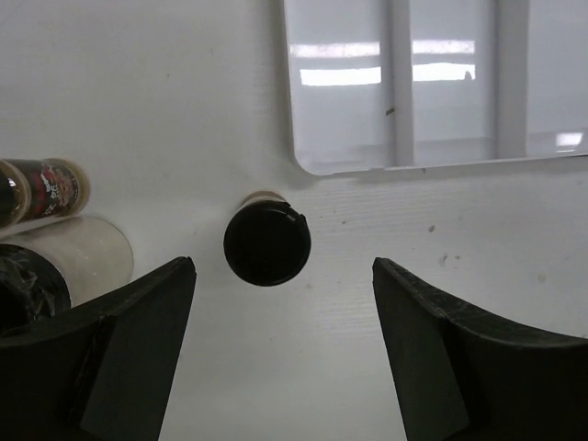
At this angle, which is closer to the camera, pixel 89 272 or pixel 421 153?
pixel 89 272

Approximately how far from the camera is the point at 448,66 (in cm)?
26.1

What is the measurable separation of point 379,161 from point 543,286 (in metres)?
0.179

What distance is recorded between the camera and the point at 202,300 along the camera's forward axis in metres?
0.274

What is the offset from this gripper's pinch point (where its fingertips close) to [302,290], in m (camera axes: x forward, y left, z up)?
(0.131, -0.011, -0.034)

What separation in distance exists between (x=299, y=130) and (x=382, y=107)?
2.48 inches

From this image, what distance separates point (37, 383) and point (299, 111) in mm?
230

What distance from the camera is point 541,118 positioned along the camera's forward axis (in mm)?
273

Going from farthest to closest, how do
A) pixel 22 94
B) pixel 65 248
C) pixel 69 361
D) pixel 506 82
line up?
1. pixel 506 82
2. pixel 22 94
3. pixel 65 248
4. pixel 69 361

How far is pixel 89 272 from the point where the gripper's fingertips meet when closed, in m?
0.123

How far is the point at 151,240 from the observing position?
26.4 cm

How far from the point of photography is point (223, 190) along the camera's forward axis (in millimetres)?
263

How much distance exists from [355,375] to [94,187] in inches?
9.75

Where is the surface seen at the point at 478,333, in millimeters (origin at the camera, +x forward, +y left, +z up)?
(70, -35, -21)

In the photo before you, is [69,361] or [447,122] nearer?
[69,361]

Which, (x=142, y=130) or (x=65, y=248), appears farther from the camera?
(x=142, y=130)

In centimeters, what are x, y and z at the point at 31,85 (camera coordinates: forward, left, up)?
(24.1, 18.0, 9.5)

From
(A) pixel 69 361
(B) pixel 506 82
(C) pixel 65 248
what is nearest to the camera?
(A) pixel 69 361

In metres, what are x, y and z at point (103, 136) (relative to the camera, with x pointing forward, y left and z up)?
(0.250, 0.135, 0.063)

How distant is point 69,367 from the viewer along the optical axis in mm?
68

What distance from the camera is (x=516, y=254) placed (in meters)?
0.293

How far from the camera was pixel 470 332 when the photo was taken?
0.071 meters

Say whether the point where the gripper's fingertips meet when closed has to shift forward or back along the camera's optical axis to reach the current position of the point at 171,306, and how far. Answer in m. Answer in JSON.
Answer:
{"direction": "back", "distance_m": 0.028}

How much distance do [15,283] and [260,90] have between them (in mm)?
185

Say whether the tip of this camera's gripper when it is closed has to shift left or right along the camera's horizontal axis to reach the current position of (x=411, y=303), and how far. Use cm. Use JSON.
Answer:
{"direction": "right", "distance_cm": 3.7}

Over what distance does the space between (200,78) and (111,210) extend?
0.114 m

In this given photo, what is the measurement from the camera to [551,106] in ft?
0.894
